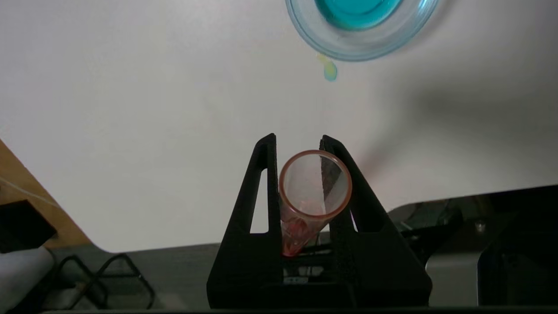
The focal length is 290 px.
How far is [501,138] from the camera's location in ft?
0.764

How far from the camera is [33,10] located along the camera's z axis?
25.8 centimetres

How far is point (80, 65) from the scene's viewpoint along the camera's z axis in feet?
0.912

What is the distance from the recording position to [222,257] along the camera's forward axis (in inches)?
2.95

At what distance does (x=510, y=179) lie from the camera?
0.249 meters

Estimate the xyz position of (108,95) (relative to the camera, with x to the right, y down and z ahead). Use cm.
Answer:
(-17.3, -6.3, 28.9)

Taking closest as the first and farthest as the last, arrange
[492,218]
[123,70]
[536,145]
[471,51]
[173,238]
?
[471,51]
[536,145]
[123,70]
[492,218]
[173,238]

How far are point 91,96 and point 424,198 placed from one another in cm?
35.1

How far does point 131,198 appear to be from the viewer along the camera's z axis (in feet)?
1.184

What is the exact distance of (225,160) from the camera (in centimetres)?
30.0

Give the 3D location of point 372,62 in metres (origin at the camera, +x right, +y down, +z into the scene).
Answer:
(0.073, -0.074, 0.224)

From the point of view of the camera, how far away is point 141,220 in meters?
0.380

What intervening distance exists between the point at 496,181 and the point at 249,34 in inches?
9.81

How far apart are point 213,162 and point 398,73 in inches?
7.72

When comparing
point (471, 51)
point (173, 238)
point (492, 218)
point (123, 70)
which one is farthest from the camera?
point (173, 238)

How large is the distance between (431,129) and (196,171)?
236mm

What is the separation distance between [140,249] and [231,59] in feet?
1.049

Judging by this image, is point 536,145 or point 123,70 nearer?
point 536,145

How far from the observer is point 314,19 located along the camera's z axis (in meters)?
0.205

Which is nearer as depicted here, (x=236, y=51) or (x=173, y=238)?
(x=236, y=51)

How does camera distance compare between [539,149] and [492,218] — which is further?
[492,218]

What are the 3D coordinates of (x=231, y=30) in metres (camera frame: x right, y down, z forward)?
(-0.039, -0.103, 0.233)

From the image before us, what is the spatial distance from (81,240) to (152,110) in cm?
198.6
